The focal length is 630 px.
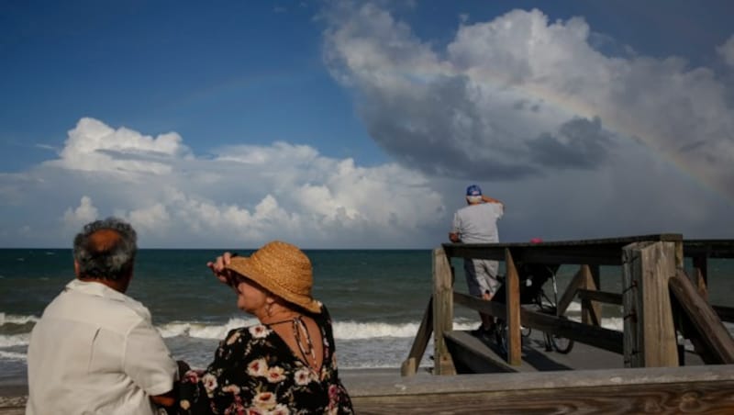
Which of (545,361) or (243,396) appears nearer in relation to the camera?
(243,396)

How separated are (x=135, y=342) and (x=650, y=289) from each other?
2422mm

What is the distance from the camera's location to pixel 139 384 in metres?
1.84

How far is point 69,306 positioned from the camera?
1.86 metres

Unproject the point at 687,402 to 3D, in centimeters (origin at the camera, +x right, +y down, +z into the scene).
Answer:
(126, 77, 250)

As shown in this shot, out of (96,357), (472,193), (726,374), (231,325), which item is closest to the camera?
(96,357)

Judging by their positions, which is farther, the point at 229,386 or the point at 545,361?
the point at 545,361

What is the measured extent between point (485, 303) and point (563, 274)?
51.4 meters

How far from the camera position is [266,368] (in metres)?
1.89

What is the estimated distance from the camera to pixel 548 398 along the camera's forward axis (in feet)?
7.79

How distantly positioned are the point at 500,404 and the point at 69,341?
1469 millimetres

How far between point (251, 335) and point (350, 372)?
10467 mm

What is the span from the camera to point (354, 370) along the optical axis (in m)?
12.3

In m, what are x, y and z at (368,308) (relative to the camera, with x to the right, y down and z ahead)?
(0.06, 4.43, 27.73)

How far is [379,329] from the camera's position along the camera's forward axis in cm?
2161

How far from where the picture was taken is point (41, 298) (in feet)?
104

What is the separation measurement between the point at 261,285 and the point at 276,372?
1.03ft

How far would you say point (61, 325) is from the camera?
1.84 metres

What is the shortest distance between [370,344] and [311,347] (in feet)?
52.1

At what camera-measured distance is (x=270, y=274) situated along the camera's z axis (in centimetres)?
209

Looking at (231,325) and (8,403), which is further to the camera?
(231,325)

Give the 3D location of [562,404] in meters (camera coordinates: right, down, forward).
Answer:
(0.74, 0.74, 2.38)

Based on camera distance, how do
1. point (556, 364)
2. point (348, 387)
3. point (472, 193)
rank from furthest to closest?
point (472, 193), point (556, 364), point (348, 387)
